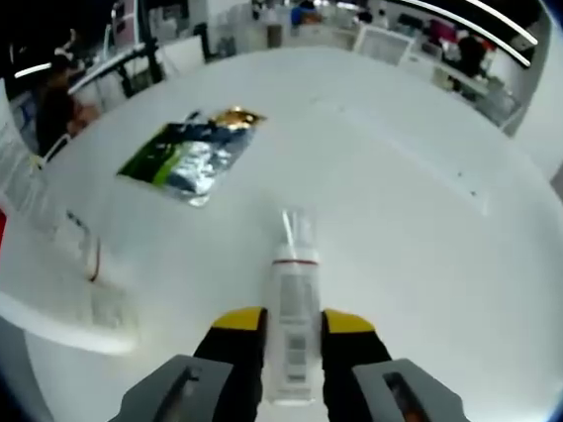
**Question:** Figure out whether point (235, 42) or point (415, 205) is nearer the camera.
**Answer:** Point (415, 205).

**Question:** From the camera, how far is point (128, 130)? No need to be exact.
**Answer:** Around 28 cm.

**Question:** If I'm looking through this camera, how far away is point (395, 138)? No need to be exact.
**Answer:** Around 24 cm.

**Question:** How far from the camera would you say point (142, 153) is? No need to be exact.
**Answer:** Around 23 cm.

**Question:** I'm wondering how far point (128, 130) is from point (456, 302). No need to be exact.
**Answer:** Around 50 cm.

**Question:** Estimate how far point (235, 42) lies from point (395, 138) in the physical scene. No need to be exact.
**Answer:** Around 380 cm.

**Question:** I want to know how far point (456, 302) is from the camera. No need to be exact.
**Answer:** Around 12 cm.

**Question:** Point (329, 149) is how far from the camera? No need to be exact.
**Answer:** Around 22 cm.

